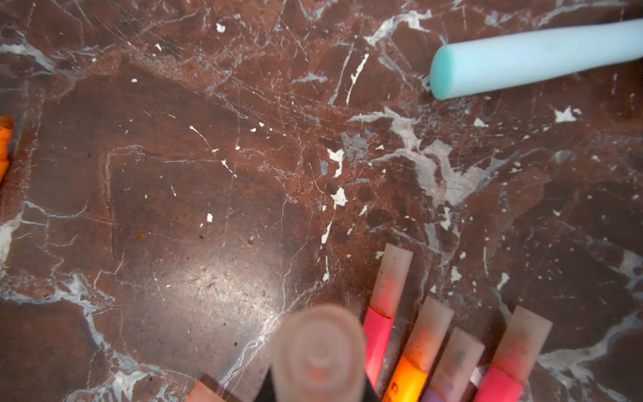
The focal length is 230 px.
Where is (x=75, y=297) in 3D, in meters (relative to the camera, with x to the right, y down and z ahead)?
(-0.155, 0.058, 0.148)

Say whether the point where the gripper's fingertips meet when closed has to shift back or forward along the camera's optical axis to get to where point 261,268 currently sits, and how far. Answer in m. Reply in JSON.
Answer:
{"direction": "forward", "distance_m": 0.048}

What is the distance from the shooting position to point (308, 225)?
0.142 meters

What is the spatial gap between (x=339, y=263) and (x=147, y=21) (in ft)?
0.631

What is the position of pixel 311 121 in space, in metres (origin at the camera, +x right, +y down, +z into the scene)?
(-0.001, -0.048, 0.142)

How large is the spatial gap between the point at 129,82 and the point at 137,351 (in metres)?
0.163

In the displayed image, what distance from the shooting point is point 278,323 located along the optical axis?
5.58 inches

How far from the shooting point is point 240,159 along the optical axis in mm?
144

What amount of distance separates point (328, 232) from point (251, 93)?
9.6 cm

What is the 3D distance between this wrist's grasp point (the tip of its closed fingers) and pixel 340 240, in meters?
0.057

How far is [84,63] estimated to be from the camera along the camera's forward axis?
0.150m

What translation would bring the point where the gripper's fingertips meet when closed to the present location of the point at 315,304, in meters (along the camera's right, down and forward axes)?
(0.003, 0.009, 0.046)

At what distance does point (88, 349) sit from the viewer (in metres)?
0.147

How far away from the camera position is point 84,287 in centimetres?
14.8

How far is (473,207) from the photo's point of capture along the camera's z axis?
13.7 centimetres

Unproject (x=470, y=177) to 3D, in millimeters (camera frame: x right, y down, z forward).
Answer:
(96, -15, 138)

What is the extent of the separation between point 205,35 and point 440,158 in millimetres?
167

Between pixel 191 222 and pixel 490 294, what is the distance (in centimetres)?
18.9

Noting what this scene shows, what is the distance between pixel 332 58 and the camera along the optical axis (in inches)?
5.60

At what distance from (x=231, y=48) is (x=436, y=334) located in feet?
0.597

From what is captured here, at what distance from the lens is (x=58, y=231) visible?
14.9 cm

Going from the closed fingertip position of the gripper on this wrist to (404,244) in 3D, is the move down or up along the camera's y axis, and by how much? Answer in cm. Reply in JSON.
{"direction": "up", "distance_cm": 2.6}
